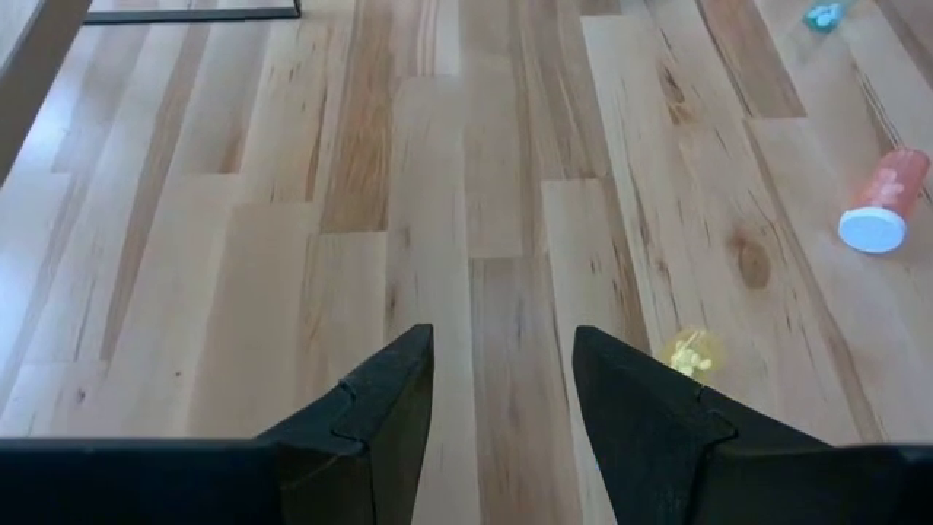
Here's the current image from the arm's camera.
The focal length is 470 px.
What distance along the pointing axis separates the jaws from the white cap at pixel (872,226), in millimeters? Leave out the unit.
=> 140
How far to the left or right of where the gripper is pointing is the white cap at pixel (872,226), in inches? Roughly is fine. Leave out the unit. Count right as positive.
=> 8
